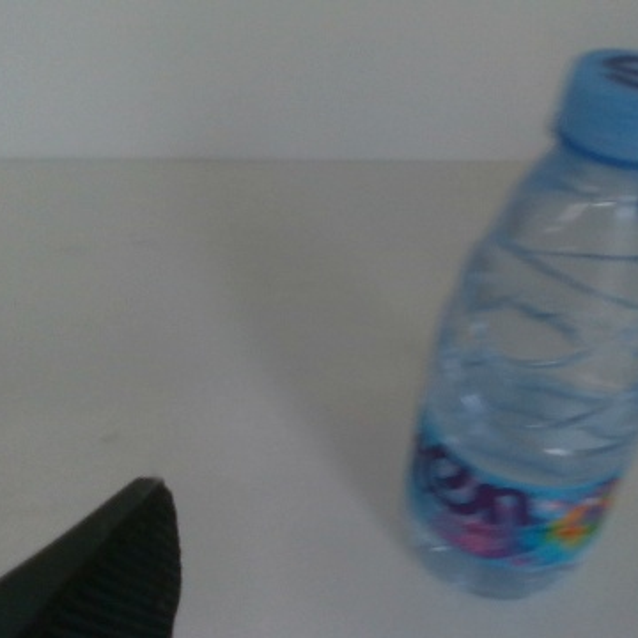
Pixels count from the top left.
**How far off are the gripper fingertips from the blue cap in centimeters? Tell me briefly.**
My estimate: 10.0 cm.

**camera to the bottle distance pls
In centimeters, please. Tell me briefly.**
Approximately 19.6 cm.

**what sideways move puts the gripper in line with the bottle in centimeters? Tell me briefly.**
3.7 cm right to line up with the bottle.

